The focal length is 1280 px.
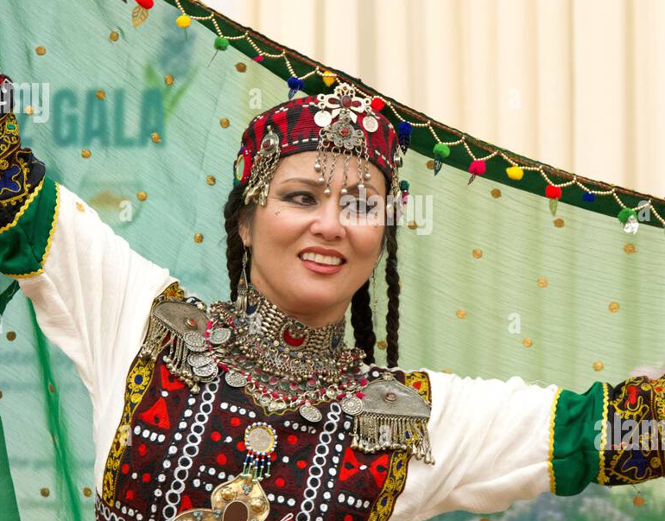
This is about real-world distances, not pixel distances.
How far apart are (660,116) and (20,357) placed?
182cm

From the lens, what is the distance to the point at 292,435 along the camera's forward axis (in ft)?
6.15

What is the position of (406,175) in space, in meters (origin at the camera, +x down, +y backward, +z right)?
(-0.14, -2.17, 0.13)

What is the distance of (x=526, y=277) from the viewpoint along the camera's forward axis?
2.16 meters

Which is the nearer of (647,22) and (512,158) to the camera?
(512,158)

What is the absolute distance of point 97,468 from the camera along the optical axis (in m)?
1.91

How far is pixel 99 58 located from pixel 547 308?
86 centimetres

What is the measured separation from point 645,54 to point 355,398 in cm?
170

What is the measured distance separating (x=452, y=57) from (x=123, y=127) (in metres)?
1.31

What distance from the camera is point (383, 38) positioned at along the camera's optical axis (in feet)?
10.6

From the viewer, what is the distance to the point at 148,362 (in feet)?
6.29

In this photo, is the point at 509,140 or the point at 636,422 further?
the point at 509,140

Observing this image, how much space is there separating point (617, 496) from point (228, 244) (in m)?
0.77

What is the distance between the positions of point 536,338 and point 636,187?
118 centimetres

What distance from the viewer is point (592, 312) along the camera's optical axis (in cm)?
215

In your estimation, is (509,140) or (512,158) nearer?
(512,158)

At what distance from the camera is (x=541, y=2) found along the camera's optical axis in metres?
3.23

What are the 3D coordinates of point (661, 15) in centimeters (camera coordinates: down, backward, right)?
(-62, -322, 84)

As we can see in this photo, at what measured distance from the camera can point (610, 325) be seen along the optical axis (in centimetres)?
215

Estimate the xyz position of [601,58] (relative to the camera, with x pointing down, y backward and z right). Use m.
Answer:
(-0.51, -3.22, 0.68)

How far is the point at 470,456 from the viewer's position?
194 cm
